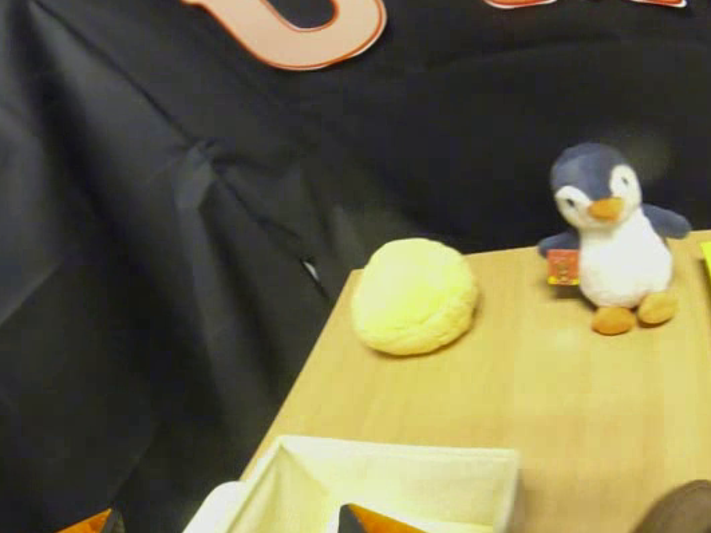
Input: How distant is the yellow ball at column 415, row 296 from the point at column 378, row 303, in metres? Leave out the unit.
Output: 0.050
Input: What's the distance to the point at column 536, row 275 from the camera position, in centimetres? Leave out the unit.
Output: 60.9
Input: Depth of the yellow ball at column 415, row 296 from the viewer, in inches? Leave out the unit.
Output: 20.8
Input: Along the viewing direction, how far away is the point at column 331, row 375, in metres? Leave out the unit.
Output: 0.642
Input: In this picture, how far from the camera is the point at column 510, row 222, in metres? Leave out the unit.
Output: 0.775
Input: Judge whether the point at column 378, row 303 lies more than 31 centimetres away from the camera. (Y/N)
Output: Y
